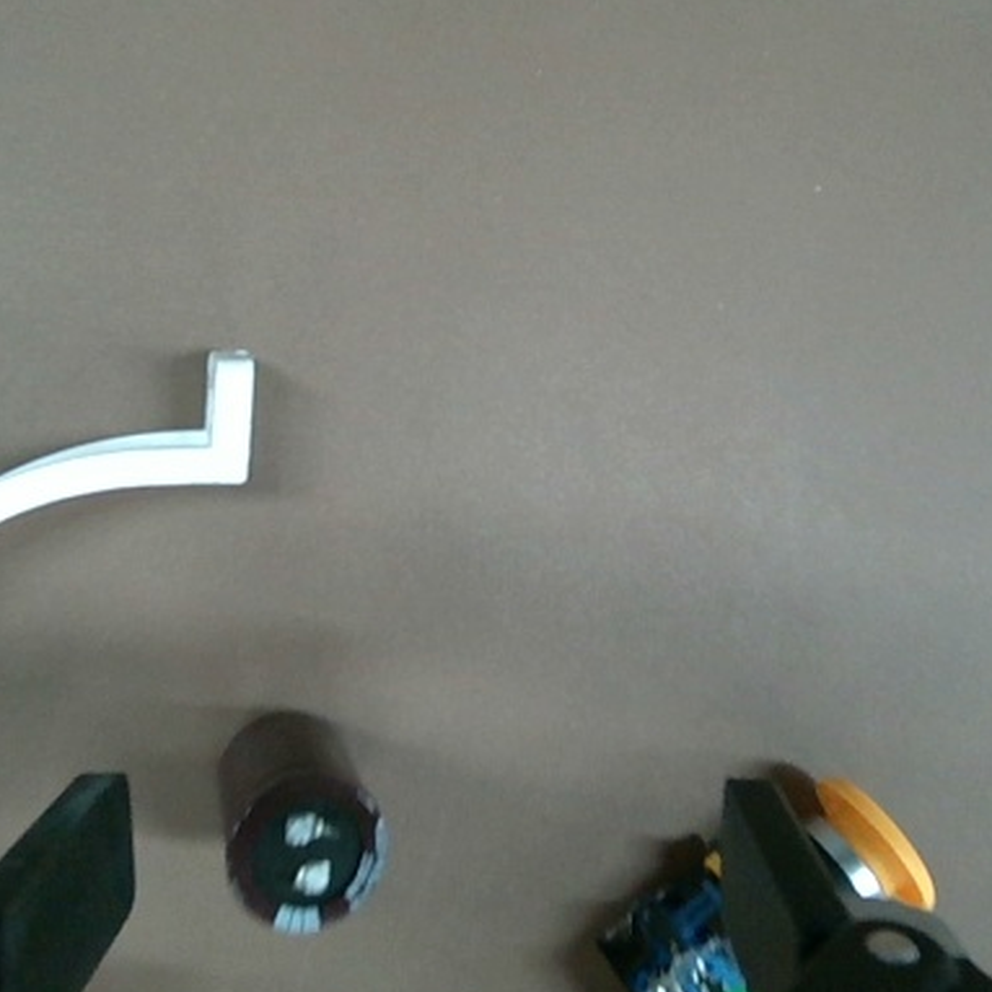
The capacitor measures 3 cm across.
